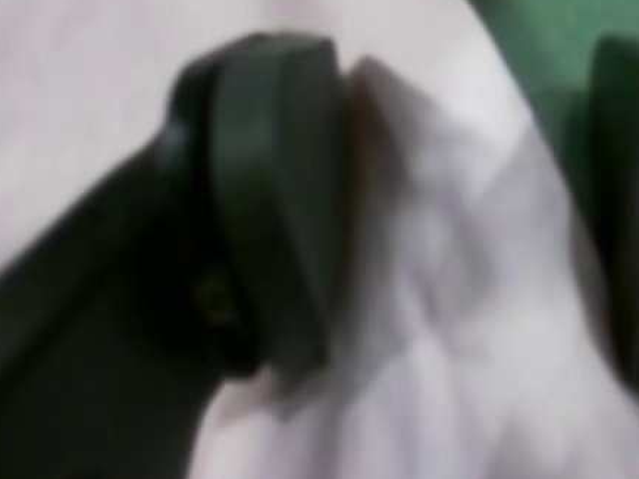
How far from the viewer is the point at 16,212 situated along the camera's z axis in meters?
0.120

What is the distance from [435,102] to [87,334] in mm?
49

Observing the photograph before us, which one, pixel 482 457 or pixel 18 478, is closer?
pixel 18 478

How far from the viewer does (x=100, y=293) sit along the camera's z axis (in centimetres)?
7.9

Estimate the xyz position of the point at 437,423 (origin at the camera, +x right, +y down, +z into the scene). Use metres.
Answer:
(0.015, 0.023, 0.102)

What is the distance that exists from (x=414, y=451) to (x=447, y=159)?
1.44 inches

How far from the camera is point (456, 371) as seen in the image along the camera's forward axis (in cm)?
10.1

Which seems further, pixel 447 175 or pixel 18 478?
pixel 447 175

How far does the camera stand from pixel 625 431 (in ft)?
0.308

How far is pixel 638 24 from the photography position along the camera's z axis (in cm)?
10.8

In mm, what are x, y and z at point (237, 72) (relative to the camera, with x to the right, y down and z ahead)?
(-8, -17, 85)

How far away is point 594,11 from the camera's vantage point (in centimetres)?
10.9

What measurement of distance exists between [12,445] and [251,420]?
0.042 meters

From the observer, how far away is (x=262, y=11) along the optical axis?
109 millimetres

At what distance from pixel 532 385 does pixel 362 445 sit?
2.3 centimetres

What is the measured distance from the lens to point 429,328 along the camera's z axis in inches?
4.04

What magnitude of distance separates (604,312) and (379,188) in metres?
0.032

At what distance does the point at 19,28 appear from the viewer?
120 millimetres

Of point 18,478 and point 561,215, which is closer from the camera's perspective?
point 18,478

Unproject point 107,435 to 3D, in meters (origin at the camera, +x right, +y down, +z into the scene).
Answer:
(-0.019, 0.018, 0.083)

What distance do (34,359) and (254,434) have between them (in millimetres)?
43
